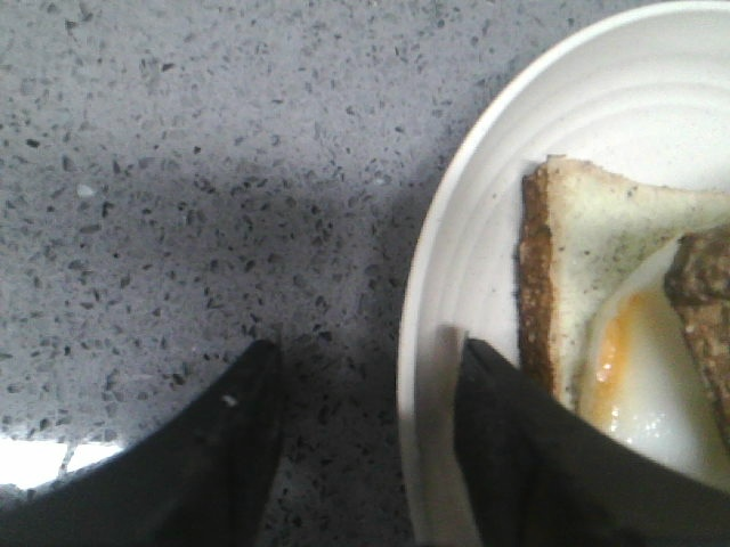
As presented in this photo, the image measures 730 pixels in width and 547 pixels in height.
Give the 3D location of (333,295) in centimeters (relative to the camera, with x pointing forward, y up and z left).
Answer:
(13.3, -1.1, 0.8)

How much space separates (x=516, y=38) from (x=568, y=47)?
0.033 metres

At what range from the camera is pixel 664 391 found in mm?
118

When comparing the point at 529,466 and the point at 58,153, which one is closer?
the point at 529,466

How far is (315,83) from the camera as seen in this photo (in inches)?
5.57

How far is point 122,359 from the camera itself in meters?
0.119

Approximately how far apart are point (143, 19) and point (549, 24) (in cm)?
11.0

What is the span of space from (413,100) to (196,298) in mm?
74

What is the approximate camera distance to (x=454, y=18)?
155mm

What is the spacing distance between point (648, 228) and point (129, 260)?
0.118 metres

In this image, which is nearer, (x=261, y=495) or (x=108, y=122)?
(x=261, y=495)

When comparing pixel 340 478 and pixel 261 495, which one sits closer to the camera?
pixel 261 495

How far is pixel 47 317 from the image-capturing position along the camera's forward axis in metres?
0.117

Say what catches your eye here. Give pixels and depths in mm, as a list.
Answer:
- bench [205,171]: 130 mm
- sandwich [622,331]: 120 mm

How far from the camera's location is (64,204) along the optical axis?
121 millimetres

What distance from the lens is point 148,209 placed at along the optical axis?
126 millimetres

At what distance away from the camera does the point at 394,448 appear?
5.11 inches

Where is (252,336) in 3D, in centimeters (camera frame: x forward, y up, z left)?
(12.6, -2.0, 2.6)
